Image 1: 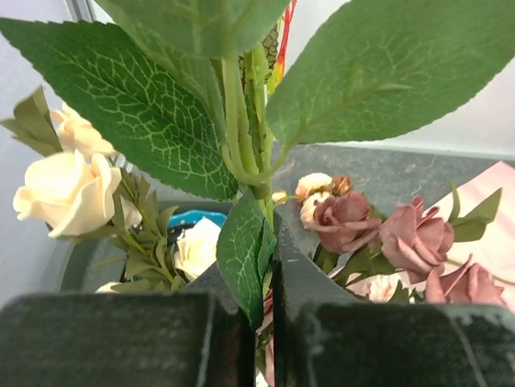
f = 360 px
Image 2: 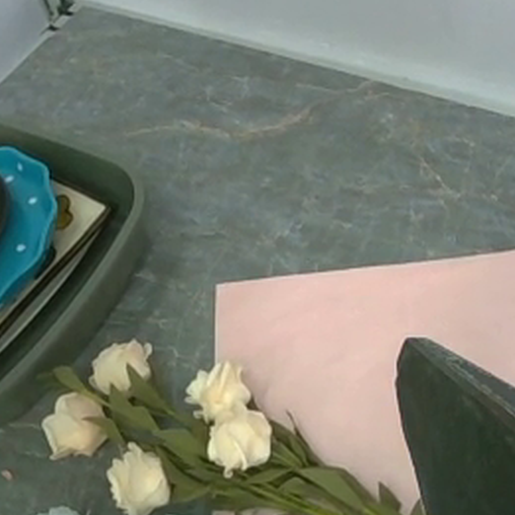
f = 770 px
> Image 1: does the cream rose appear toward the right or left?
left
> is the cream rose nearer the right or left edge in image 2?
left
